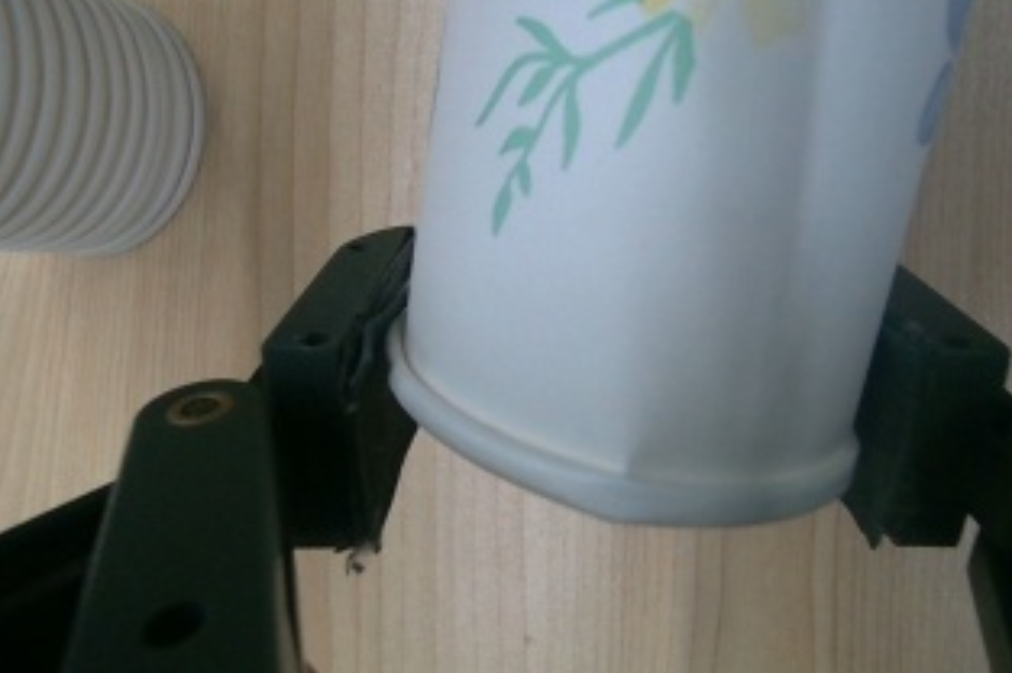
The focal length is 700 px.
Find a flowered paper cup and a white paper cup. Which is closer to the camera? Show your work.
Flowered paper cup: pixel (699, 46), depth: about 5.8 cm
White paper cup: pixel (37, 108), depth: about 14.7 cm
Comparison: 5.8 < 14.7
Closer to the camera: flowered paper cup
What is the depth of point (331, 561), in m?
0.18
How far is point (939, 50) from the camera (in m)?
0.06
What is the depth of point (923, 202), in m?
0.15
